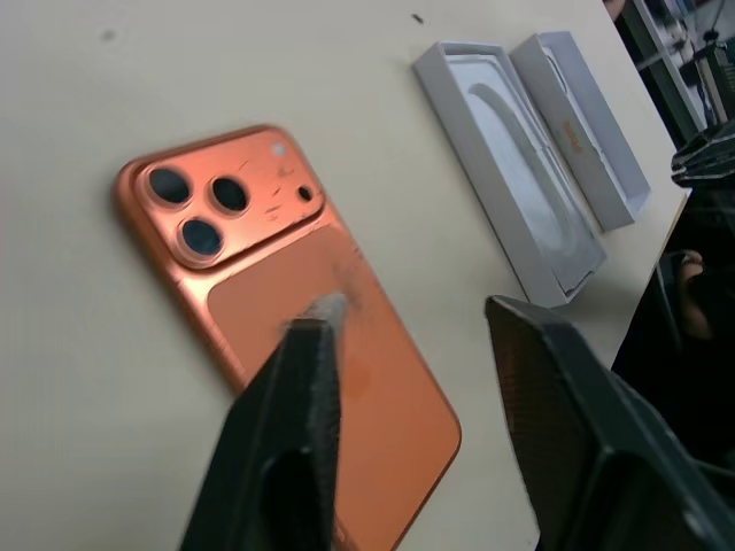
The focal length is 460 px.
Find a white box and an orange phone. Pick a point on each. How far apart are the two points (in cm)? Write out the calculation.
White box: pixel (471, 80), depth ≈ 31.2 cm
Orange phone: pixel (236, 220), depth ≈ 16.1 cm
Gap across the image ≈ 16.6 cm
Depth gap = 31.2 - 16.1 = 15.1 cm
Distance = √(gap across the image² + depth gap²) = √(16.6² + 15.1²) = 22.4 cm
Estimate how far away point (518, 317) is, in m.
0.082
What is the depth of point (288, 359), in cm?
7.2
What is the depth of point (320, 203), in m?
0.189
